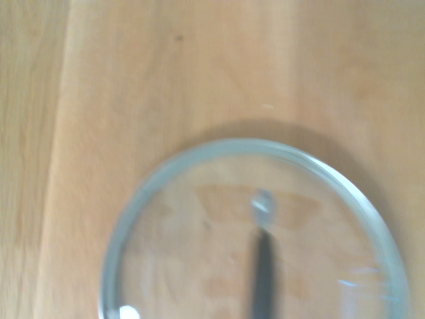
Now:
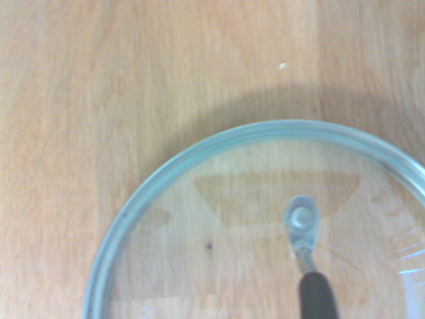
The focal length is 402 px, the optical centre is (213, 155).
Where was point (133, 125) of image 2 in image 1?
[162, 133]
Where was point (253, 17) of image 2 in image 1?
[254, 72]
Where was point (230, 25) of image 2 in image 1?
[238, 75]
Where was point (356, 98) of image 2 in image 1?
[318, 136]
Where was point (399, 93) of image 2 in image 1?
[348, 136]
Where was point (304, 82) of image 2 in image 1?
[284, 120]
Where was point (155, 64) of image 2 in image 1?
[183, 94]
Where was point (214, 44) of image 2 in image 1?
[225, 86]
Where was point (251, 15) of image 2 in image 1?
[253, 71]
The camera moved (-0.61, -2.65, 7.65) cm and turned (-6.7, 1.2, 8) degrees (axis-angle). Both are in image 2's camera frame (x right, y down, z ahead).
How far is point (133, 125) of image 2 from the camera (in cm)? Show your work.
Same point in image 1: (162, 133)
Lens distortion: small
Without the rotation = (162, 133) rotated by (6.7, -1.2, -8) degrees = (147, 93)
Shift in y = 93 - 125 = -32 px
Pixels from centre = 93 - 155 = -62 px
Depth = (focal length * move down - pixels from centre * move ahead) / shift = (402 * (-2.65) - (-62) * 7.65) / (-32) = (-1065.3 - (-474.3)) / (-32) = -591 / (-32) = 18.5 cm
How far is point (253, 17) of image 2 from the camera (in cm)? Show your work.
Same point in image 1: (254, 72)
Lens distortion: small
Without the rotation = (254, 72) rotated by (6.7, -1.2, -8) degrees = (231, 17)
Shift in x = 231 - 253 = -22 px
Pixels from centre = 231 - 213 = 18 px
Depth = (focal length * move right - pixels from centre * move ahead) / shift = (402 * (-0.61) - 18 * 7.65) / (-22) = (-245.22 - 137.7) / (-22) = -382.92 / (-22) = 17.4 cm
